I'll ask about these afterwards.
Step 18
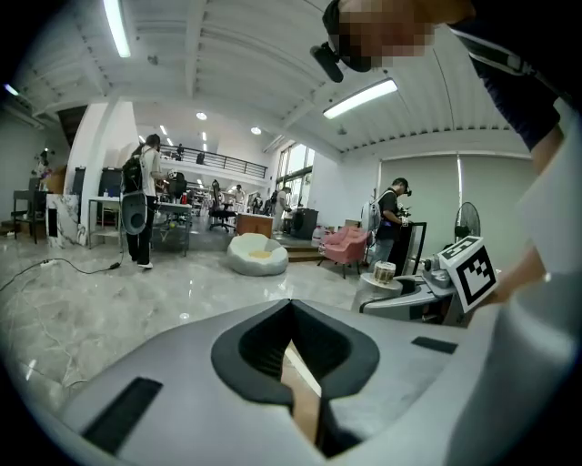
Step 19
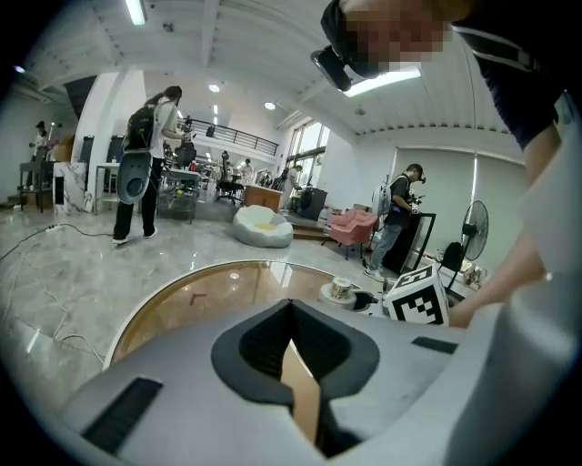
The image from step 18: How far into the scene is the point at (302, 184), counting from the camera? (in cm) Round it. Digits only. 530
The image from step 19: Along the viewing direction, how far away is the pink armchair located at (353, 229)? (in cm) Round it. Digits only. 201
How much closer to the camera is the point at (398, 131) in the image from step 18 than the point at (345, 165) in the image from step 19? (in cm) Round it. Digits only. 164
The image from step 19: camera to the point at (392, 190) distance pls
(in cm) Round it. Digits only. 152
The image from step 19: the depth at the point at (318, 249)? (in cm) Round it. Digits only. 228
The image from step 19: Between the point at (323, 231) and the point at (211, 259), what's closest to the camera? point at (211, 259)
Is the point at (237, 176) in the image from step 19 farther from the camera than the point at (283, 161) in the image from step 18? No
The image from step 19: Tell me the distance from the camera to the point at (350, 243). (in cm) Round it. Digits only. 209
